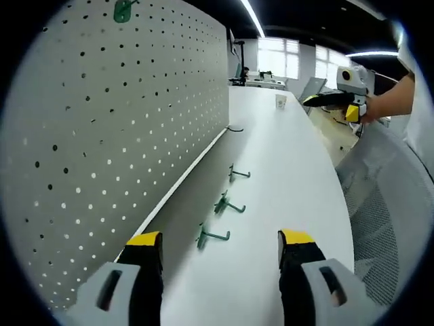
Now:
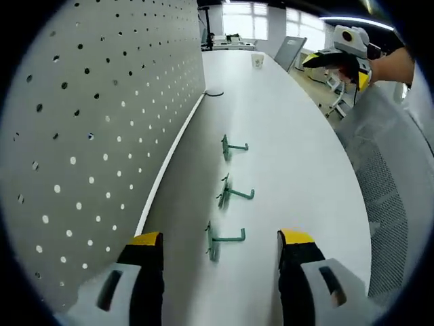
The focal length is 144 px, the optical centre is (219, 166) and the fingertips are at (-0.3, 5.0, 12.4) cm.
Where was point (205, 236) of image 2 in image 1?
[199, 230]
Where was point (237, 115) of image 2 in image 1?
[250, 149]
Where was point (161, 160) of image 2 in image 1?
[172, 182]
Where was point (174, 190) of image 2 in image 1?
[178, 204]
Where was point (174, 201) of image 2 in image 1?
[176, 210]
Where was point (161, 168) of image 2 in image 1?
[170, 190]
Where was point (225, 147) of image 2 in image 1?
[231, 172]
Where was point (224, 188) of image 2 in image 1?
[222, 200]
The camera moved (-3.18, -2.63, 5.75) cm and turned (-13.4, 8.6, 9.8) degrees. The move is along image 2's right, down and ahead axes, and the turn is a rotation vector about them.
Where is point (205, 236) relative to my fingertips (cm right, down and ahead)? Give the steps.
Match in image 1: (199, 230)
Lens distortion: small
Corrected for the turn = (199, 230) rotated by (13.4, -8.6, -9.8) degrees = (187, 198)
Parallax in y = 198 − 236 = -38 px
Pixels from centre = 198 − 166 = 32 px
Depth = (focal length × move down − pixels from centre × move ahead) ÷ parallax = (144 × (-2.63) − 32 × 5.75) ÷ (-38) = (-378.72 − 184) ÷ (-38) = -562.72 ÷ (-38) = 14.8 cm
Right of the camera ≈ -1.5 cm
Down from the camera ≈ 7.9 cm
Offset = (right, down, depth) − fingertips = (-1.5, 7.9, 14.8) − (-0.3, 5.0, 12.4) = (-1.2, 2.9, 2.4) cm
If I closed now, would that point be between the fingertips? no
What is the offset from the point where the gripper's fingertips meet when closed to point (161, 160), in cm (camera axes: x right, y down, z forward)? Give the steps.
Match in image 1: (172, 182)
Lens distortion: too large to triangulate
Depth by eye ≈ 20.7 cm
Right of the camera ≈ -8.8 cm
Down from the camera ≈ -0.9 cm
Offset = (right, down, depth) − fingertips = (-8.8, -0.9, 20.7) − (-0.3, 5.0, 12.4) = (-8.5, -5.9, 8.3) cm
If I closed now, would that point be between the fingertips? no
